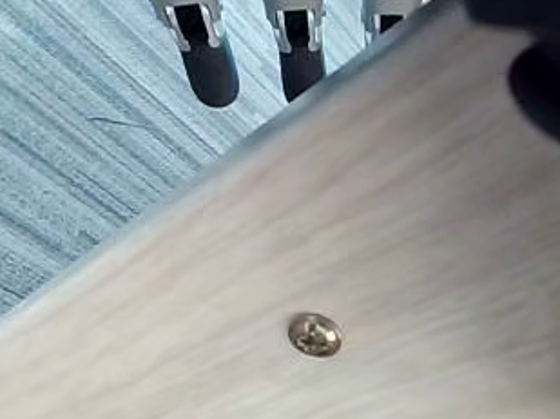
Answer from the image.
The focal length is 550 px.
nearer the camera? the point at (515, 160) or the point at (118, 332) the point at (515, 160)
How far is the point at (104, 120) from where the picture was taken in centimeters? 98.9 cm
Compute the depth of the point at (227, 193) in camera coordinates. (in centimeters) 7.7 cm
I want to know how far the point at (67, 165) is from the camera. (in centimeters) 89.3 cm
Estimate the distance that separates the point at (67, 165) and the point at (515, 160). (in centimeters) 89.7 cm
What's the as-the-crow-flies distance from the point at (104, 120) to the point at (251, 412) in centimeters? 94.7 cm
